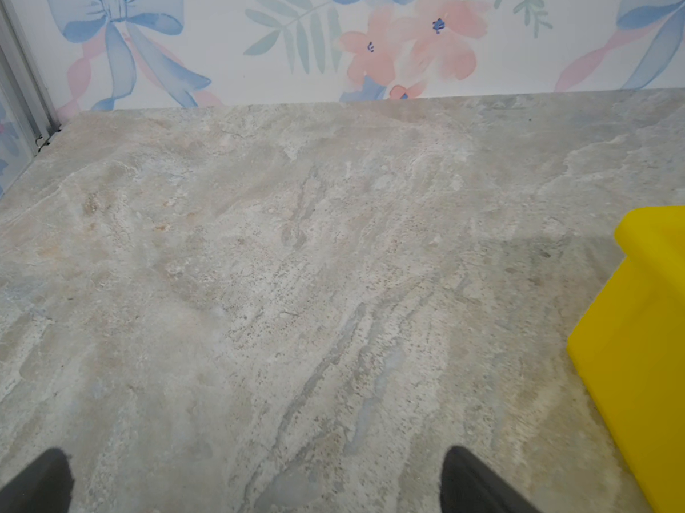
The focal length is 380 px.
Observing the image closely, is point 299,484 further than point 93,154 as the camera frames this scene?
No

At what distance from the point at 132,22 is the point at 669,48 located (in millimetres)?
541

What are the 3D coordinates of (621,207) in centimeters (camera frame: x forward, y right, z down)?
(31.3, 18.4, -3.2)

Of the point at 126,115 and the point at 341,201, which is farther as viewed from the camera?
the point at 126,115

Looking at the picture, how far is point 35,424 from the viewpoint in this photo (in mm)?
164

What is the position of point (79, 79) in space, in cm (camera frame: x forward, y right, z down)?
(37.5, -29.6, -18.8)

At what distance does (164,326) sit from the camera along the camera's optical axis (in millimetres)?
210

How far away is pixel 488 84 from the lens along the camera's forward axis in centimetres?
45.5

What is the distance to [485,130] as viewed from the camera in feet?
1.25

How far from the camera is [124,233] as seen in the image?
0.26 metres

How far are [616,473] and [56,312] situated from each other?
11.38 inches

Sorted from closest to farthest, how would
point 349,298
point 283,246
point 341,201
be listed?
point 349,298 < point 283,246 < point 341,201

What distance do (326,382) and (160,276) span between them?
0.12 meters

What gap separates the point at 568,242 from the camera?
0.28 m

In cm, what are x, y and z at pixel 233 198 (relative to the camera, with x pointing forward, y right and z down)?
(29.4, -8.8, -4.3)

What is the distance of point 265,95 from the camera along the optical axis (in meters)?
0.42

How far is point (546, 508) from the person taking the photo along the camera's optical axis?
17.3 centimetres

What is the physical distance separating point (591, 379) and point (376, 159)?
205 mm

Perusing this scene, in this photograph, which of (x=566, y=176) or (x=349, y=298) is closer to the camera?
(x=349, y=298)

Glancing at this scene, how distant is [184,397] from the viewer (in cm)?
18.3

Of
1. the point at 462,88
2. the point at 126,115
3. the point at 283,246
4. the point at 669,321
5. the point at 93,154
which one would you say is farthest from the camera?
the point at 462,88

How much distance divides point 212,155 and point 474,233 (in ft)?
0.73

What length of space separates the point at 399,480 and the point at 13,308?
0.782ft
